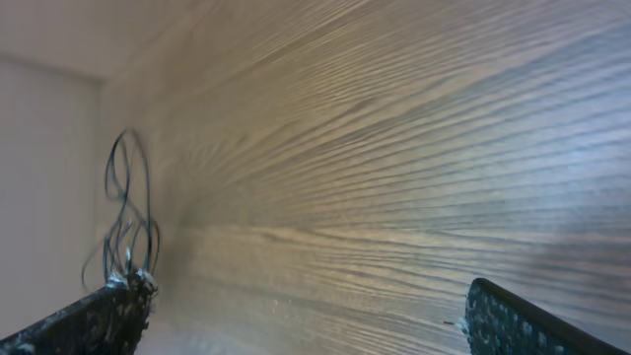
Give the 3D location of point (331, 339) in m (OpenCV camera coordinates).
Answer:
(0.019, 0.159, 0.309)

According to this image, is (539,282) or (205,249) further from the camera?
(205,249)

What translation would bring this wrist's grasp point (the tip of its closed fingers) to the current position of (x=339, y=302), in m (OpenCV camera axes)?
(0.026, 0.086, 0.211)

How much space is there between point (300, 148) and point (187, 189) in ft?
0.83

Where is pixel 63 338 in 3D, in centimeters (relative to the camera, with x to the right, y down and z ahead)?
(-4.9, 3.2, 6.2)

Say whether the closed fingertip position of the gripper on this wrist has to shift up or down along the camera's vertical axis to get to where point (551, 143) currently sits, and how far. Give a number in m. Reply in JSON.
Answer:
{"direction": "up", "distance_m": 0.056}

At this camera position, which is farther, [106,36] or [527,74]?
[106,36]

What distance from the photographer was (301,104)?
0.35m

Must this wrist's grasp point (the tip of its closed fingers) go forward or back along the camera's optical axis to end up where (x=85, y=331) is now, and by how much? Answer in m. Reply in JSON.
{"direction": "back", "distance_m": 0.028}

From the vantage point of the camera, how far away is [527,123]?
0.696 feet

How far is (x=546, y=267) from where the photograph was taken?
0.20 meters

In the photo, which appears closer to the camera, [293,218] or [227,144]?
[293,218]

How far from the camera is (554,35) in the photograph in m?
0.20

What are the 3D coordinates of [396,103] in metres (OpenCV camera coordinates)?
(0.073, -0.063, 0.277)

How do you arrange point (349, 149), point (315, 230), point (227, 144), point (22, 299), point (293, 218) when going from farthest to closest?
point (22, 299) → point (227, 144) → point (293, 218) → point (315, 230) → point (349, 149)

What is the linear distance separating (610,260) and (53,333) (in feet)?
0.83

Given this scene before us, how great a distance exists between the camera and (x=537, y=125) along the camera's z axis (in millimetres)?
208

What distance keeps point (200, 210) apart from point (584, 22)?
46.4 cm

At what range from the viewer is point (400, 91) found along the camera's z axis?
0.901 ft

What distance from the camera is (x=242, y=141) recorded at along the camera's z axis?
1.383 ft

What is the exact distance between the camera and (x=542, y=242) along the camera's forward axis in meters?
0.20

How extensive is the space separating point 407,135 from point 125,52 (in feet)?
2.30

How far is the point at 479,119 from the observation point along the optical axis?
9.14 inches

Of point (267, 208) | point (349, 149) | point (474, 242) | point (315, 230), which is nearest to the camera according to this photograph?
point (474, 242)

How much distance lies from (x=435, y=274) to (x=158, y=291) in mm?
502

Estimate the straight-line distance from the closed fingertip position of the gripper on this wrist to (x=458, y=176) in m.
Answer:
0.18

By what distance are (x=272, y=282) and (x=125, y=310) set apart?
302 millimetres
